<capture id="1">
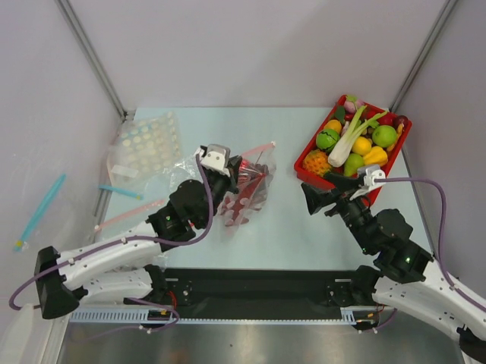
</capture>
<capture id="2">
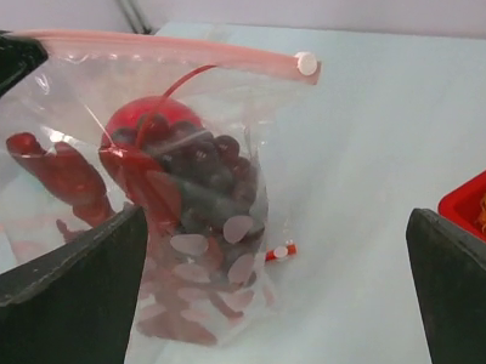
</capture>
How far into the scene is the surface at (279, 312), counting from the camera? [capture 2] 481 millimetres.
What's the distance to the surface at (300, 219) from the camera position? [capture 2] 574 millimetres.
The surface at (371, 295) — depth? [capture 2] 462 millimetres.
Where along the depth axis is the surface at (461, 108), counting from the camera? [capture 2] 586 millimetres.
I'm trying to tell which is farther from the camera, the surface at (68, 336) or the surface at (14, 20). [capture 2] The surface at (14, 20).
